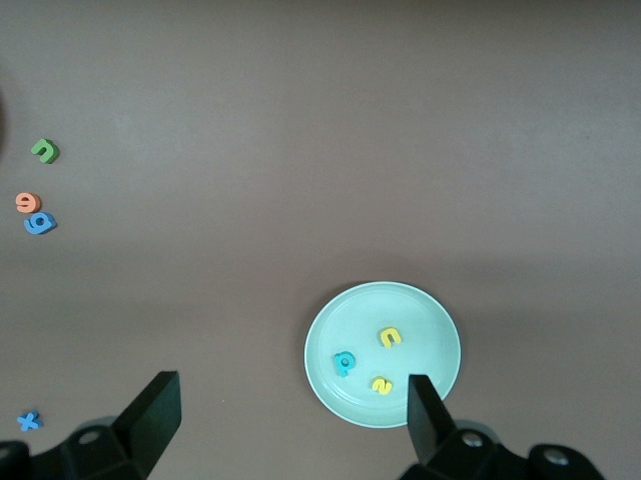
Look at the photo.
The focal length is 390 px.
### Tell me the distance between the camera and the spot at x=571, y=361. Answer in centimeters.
51 cm

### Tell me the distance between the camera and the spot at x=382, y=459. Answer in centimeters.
54 cm

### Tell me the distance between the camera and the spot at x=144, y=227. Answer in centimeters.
50 cm

